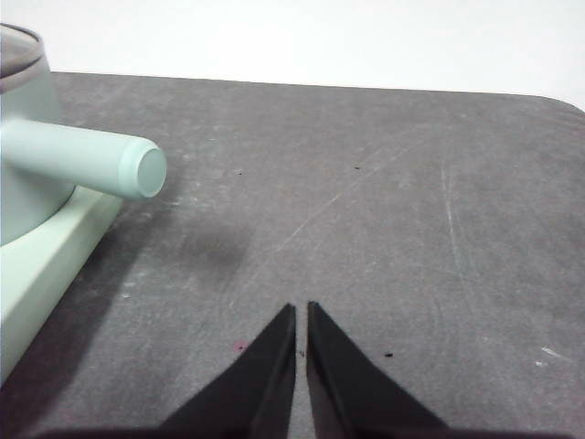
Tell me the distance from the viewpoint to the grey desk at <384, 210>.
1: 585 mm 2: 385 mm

2

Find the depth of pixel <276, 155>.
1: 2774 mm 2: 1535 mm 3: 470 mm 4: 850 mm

3

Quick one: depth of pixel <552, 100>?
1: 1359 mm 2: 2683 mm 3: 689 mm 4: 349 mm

3

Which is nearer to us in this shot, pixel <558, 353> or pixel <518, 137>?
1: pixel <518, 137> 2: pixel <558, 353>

2

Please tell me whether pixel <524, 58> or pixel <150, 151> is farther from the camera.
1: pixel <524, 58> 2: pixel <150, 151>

1

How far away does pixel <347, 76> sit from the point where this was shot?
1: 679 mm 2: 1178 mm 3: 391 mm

1

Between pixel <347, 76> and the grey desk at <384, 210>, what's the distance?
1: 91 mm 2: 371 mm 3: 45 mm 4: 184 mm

2

